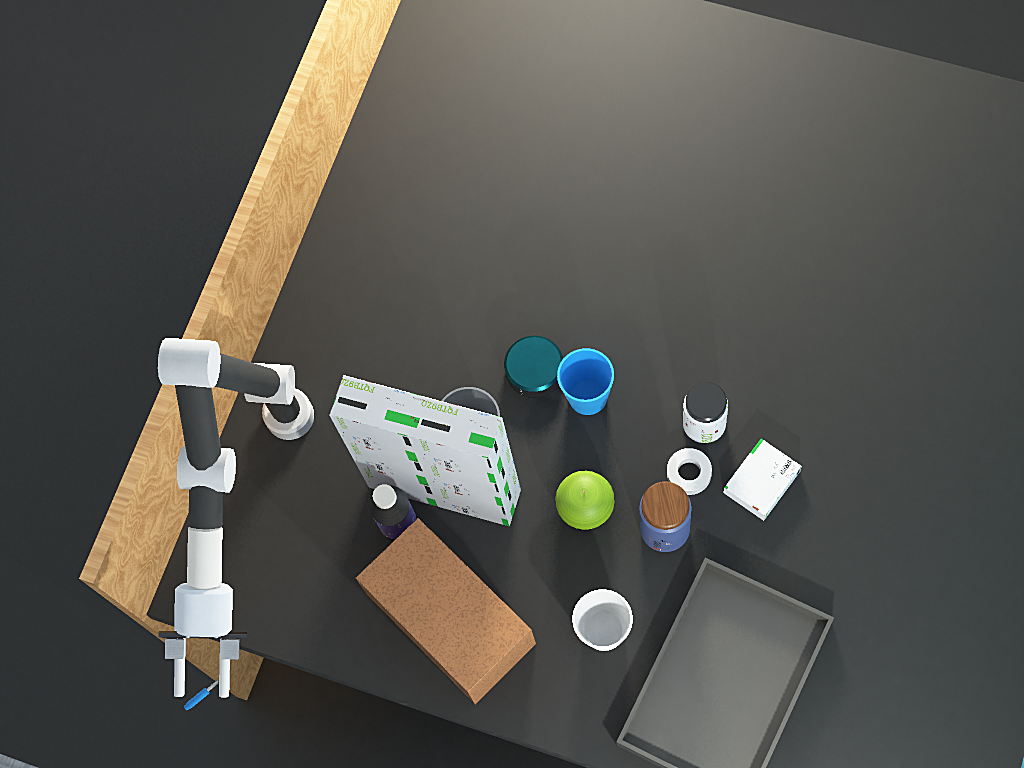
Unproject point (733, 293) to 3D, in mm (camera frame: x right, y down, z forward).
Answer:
(321, -131, 2559)

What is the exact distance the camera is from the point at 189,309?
334.5 cm

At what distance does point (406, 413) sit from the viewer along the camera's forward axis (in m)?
2.19

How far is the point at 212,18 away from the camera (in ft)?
11.67

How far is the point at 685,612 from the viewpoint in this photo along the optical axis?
240.6 cm

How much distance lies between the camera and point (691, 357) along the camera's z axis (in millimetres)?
2531

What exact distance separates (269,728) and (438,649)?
85.4 centimetres

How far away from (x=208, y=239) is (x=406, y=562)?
1234 mm

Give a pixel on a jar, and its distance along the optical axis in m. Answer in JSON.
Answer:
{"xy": [665, 516], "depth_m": 2.324}

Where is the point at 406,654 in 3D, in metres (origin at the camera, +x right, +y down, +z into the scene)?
(-0.144, 0.370, 2.419)

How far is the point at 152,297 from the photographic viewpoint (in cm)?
336.0

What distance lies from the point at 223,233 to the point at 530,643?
4.365 feet

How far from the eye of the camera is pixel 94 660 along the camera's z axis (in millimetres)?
3132

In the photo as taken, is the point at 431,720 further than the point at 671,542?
Yes

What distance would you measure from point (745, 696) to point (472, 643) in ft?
1.23

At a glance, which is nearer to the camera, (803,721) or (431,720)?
(803,721)

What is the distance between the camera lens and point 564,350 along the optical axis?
2.55 metres
